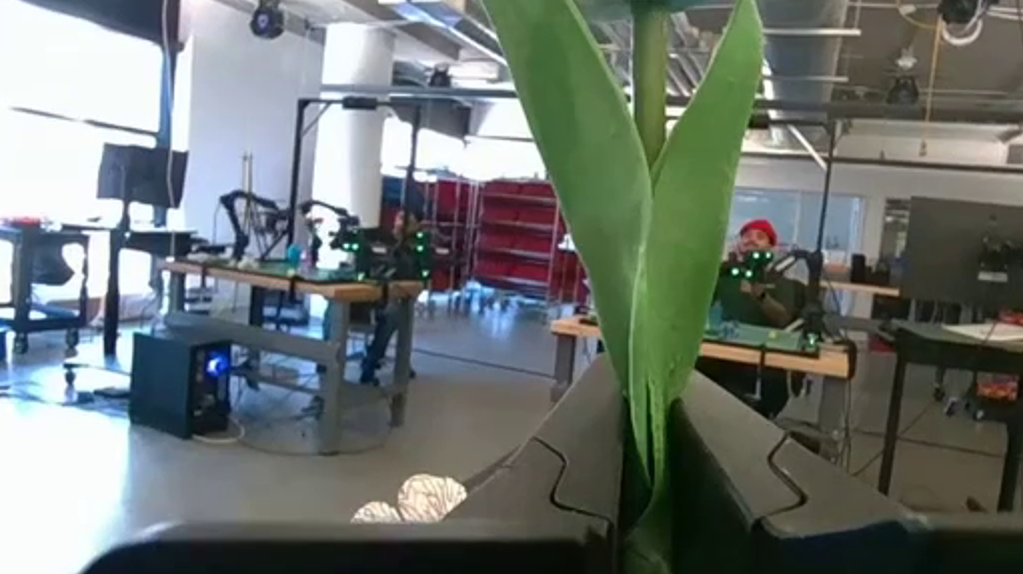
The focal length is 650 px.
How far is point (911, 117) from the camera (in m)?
4.79
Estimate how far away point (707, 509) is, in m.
0.07
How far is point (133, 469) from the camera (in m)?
2.71
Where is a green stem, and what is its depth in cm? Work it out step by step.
Location: (651, 63)
Edge pixels: (650, 3), (650, 167)
Span in pixels = 167 - 3 = 164 px
Physical span ≈ 2.4 cm
Depth = focal length · physical span / span in pixels = 650 · 2.4 / 164 = 9.5 cm
